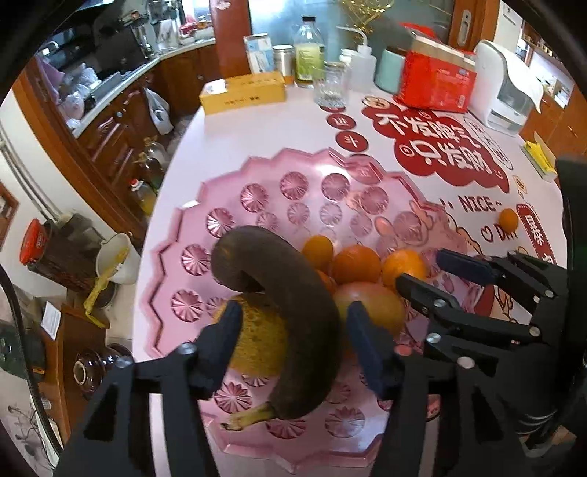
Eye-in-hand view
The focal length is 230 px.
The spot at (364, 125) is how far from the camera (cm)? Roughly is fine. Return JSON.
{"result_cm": 36}
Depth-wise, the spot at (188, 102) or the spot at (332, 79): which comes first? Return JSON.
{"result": "spot at (332, 79)"}
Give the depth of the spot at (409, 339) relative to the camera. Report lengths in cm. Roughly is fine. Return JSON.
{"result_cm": 17}
